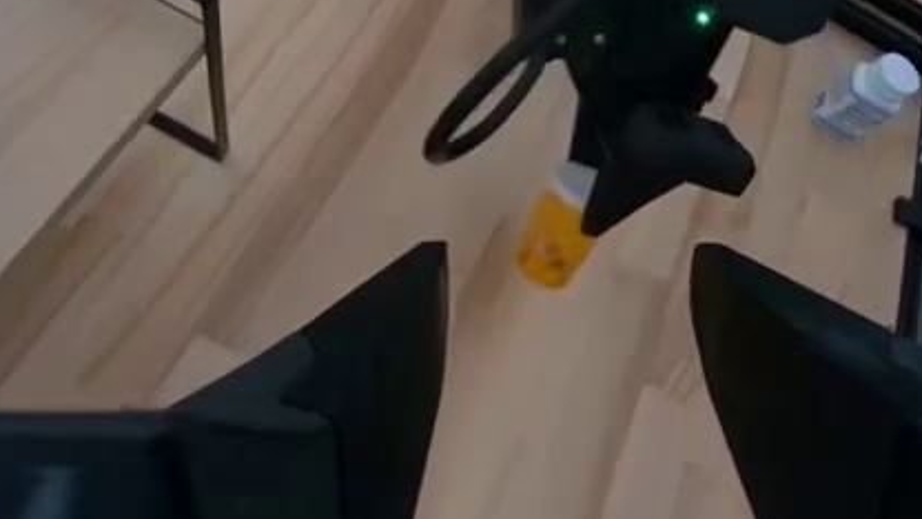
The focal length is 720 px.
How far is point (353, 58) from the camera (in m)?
0.54
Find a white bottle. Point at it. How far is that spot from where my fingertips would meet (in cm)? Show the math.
Where the fingertips would meet: at (581, 283), depth ≈ 11.0 cm
White bottle: at (872, 92), depth ≈ 60.5 cm
Ahead = object depth - fingertip depth = 60.5 - 11.0 = 49.5 cm
Right of the fingertips ≈ 29.3 cm
Down from the fingertips ≈ -7.5 cm
Distance = sqrt(ahead^2 + right^2 + down^2) = sqrt(49.5^2 + 29.3^2 + (-7.5)^2) = 58.0 cm
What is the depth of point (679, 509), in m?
0.47
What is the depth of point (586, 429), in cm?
47.5
